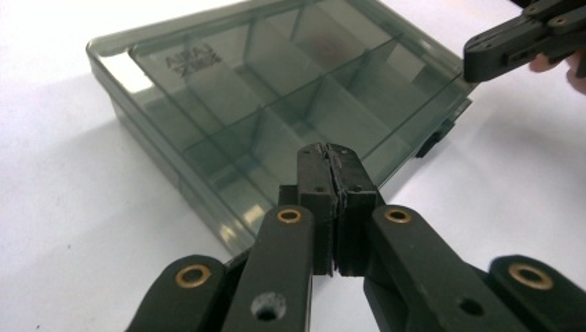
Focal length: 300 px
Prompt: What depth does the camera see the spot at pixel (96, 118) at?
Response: 16.6 cm

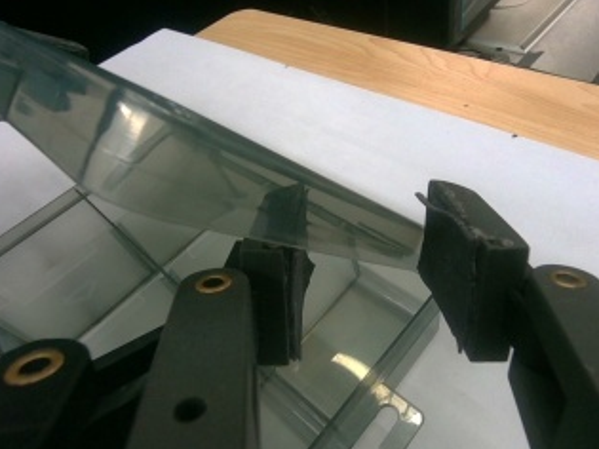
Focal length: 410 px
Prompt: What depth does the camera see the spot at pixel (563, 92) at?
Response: 28.4 cm

